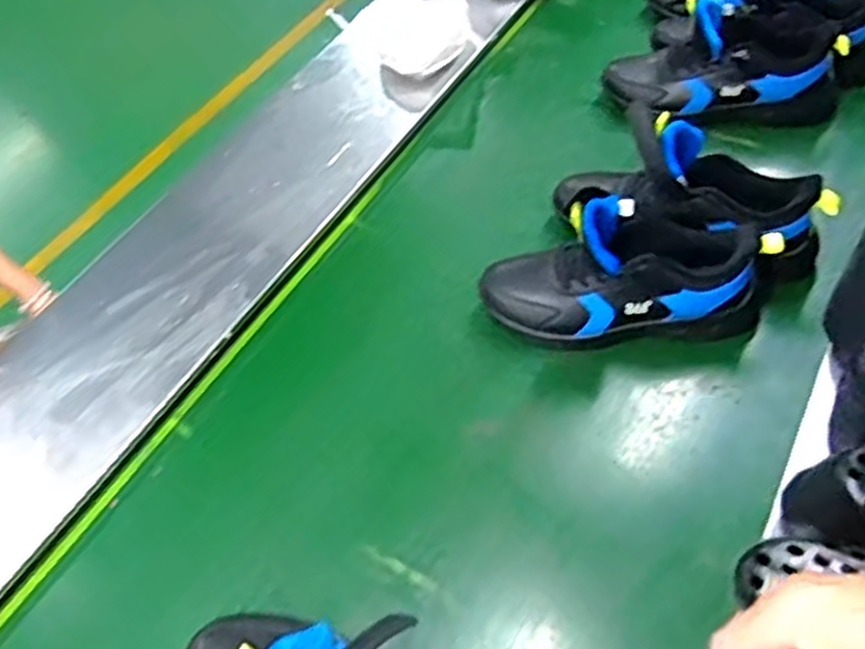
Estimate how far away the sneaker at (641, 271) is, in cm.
83.4
